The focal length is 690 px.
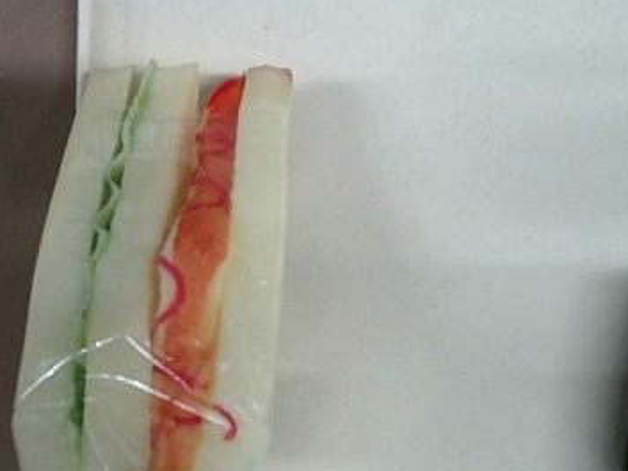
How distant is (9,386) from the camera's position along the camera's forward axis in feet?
0.657

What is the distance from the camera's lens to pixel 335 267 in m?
0.203

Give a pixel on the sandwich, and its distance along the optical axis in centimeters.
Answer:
(162,326), 11.8 centimeters

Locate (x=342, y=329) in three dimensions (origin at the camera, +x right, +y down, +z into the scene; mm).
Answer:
(8, 28, 207)

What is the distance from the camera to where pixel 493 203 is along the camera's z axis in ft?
0.671

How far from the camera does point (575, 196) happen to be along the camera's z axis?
207 mm

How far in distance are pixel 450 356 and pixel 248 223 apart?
10.6cm

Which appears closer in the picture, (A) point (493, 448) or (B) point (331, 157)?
(B) point (331, 157)

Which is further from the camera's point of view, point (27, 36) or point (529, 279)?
point (529, 279)

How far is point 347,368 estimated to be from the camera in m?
0.210

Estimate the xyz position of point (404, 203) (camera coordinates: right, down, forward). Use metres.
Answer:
(0.025, -0.009, 0.201)

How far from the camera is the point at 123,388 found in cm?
11.4

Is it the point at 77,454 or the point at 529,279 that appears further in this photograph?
the point at 529,279

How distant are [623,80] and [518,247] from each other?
53mm

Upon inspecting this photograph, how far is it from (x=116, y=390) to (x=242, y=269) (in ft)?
0.103

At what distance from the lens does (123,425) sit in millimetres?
112

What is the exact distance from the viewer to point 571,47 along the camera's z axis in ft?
0.649

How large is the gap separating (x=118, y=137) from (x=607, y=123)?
0.136 metres
